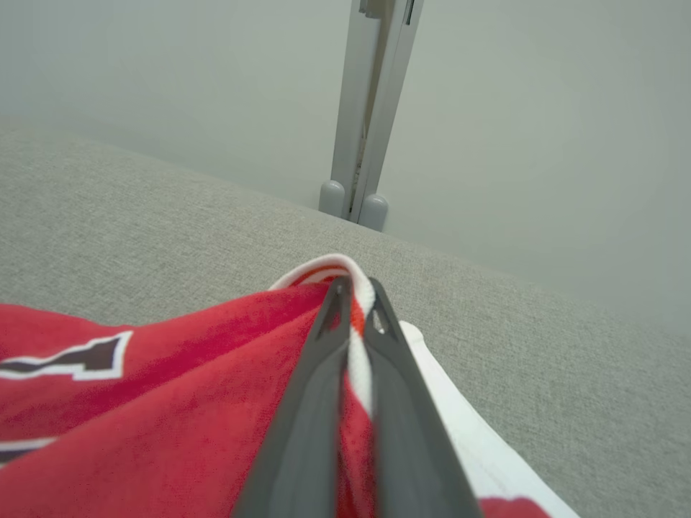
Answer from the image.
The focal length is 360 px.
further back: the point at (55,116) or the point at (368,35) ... point at (55,116)
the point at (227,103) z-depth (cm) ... 53.4
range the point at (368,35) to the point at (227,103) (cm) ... 23.6
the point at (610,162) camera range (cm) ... 42.5
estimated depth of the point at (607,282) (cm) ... 51.0
